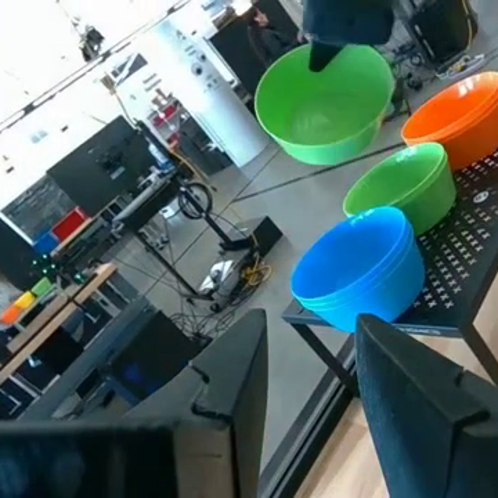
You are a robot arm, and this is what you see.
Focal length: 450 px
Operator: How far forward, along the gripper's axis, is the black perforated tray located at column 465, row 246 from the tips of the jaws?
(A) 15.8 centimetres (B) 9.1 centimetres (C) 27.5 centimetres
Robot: (C)
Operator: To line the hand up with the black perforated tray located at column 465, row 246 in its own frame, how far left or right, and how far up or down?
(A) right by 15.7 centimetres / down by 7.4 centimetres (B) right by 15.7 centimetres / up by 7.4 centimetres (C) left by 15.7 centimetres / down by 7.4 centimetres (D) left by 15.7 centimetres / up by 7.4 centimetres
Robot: (A)
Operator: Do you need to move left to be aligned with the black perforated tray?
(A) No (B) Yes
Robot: (A)
